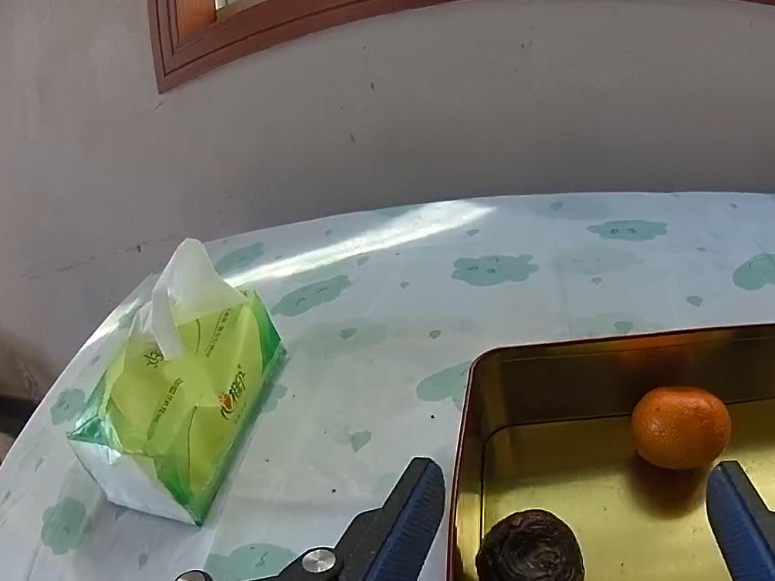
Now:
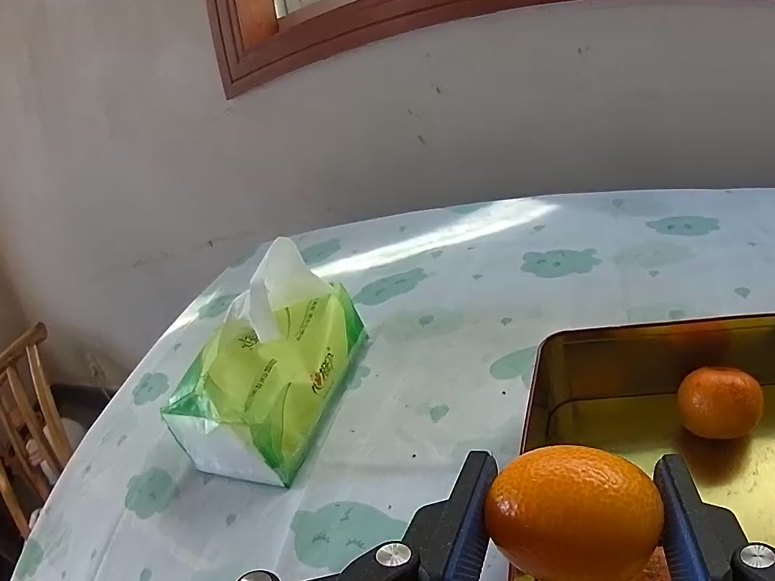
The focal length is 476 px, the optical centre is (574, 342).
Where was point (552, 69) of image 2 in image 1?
[493, 65]
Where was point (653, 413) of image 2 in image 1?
[601, 438]
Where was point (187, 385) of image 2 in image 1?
[91, 407]
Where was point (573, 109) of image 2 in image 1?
[513, 107]
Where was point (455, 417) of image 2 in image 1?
[377, 445]
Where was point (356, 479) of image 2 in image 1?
[270, 517]
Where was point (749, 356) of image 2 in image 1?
[708, 373]
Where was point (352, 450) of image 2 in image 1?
[266, 483]
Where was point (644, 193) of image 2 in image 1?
[586, 196]
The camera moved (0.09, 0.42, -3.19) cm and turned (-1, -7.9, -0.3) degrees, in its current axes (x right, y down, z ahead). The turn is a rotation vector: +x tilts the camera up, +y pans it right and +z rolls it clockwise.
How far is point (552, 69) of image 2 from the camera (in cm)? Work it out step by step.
Same point in image 1: (493, 65)
Lens distortion: too large to triangulate
Estimated depth ≈ 51.7 cm
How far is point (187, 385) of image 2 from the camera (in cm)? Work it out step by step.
Same point in image 1: (91, 407)
Lens distortion: too large to triangulate
Estimated depth ≈ 21.6 cm
